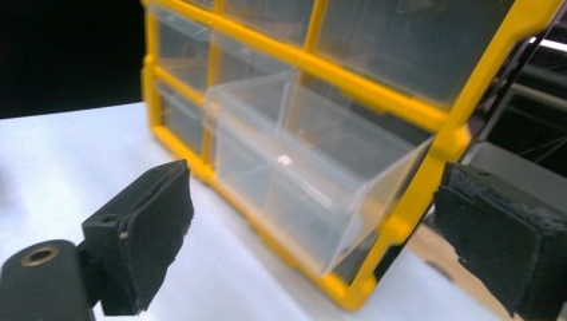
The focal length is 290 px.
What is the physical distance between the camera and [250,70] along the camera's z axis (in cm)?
28.8

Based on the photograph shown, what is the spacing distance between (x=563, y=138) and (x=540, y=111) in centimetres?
14.5

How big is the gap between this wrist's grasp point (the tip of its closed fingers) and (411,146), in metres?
0.12

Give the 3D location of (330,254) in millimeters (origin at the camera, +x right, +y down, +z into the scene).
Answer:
(30, 60, 182)

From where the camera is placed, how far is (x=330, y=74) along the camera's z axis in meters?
0.22

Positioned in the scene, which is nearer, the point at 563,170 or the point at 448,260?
the point at 448,260

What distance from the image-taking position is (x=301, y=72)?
244 mm

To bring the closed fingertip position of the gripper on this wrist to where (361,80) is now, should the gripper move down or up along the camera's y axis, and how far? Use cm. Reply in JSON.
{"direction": "up", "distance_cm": 6.4}

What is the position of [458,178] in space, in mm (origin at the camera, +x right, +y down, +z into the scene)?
(51, 5, 83)

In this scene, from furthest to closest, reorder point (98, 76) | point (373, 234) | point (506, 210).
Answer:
point (98, 76)
point (373, 234)
point (506, 210)

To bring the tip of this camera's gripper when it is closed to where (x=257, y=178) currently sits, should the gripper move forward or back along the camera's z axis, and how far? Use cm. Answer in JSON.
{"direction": "forward", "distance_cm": 9.0}

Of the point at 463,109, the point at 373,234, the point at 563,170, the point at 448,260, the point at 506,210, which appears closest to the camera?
the point at 506,210

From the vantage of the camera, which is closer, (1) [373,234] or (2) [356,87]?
(2) [356,87]

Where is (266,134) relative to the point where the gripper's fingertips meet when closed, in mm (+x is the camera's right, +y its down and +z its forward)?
(-18, -22, 60)

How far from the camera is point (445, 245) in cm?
41.5

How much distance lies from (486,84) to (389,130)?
0.06m

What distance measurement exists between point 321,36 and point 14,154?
1.362ft

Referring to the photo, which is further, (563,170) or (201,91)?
(563,170)

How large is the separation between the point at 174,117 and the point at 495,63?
0.38 metres

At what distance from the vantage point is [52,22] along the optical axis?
1.807 ft

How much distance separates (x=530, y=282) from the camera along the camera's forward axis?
2.43 inches

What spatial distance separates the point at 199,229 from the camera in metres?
0.34

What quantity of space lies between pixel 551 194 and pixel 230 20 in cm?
158.3

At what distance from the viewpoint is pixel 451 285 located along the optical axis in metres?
0.34

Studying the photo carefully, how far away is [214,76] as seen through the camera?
1.074ft

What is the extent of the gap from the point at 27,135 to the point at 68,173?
11.1 cm

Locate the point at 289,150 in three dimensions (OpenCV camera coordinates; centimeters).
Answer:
(0.4, -0.5, 16.3)
